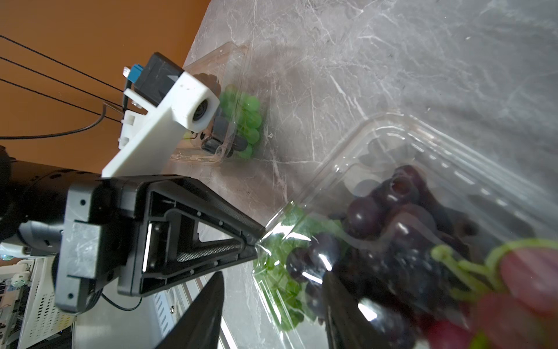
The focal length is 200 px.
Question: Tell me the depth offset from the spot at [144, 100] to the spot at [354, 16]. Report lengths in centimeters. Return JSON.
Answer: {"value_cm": 7.4}

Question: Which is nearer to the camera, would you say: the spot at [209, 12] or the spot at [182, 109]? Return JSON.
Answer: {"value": "spot at [182, 109]"}

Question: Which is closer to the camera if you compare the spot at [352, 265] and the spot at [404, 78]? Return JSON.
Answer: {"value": "spot at [352, 265]"}

